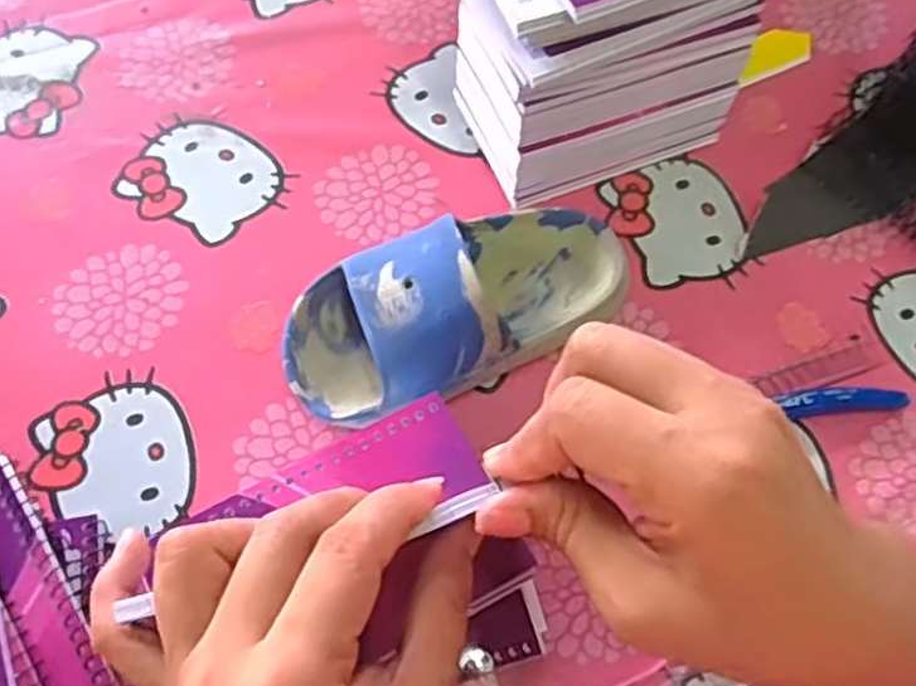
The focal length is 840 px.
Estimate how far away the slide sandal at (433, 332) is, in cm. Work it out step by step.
Opposite edges: (286, 380), (617, 235)
Physical size: about 17.6 cm
Apparent size = sqrt((617 - 286)^2 + (380 - 235)^2) = 361 px
Distance from the camera = focal length * physical size / apparent size = 840 * 17.6 / 361 = 41.0 cm
